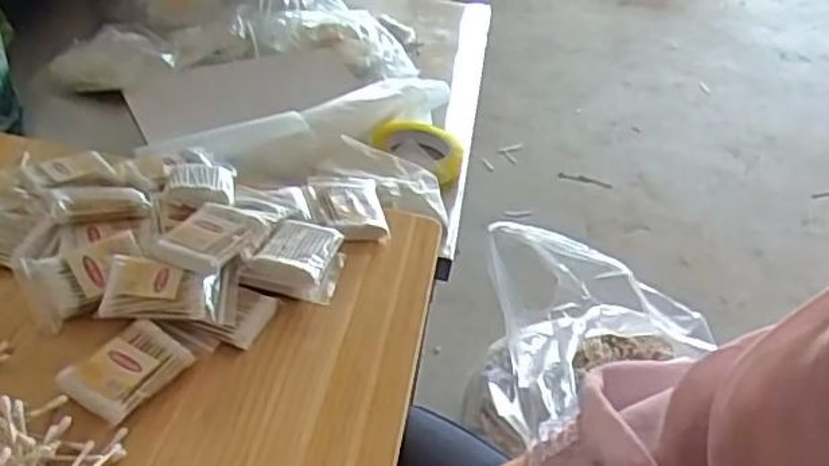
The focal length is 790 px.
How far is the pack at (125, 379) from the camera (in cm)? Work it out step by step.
Opposite edges: (79, 405), (166, 333)
Physical size ≈ 7.8 cm
Size in pixels = sqrt((166 - 79)^2 + (405 - 333)^2) = 113 px
Depth = focal length * physical size / size in pixels = 790 * 7.8 / 113 = 54.5 cm
